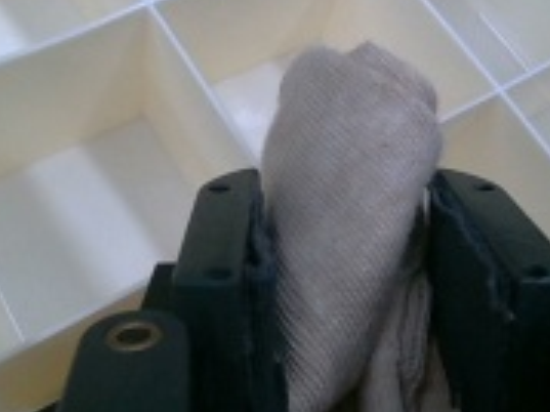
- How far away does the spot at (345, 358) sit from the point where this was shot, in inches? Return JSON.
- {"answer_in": 3.4}
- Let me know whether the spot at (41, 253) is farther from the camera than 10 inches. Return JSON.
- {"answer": false}
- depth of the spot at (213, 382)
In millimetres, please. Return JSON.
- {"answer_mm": 74}
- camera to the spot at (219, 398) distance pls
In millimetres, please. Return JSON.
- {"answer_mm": 74}
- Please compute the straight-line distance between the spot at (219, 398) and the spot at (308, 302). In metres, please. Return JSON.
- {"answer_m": 0.018}
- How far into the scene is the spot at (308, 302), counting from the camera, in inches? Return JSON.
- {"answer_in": 3.4}
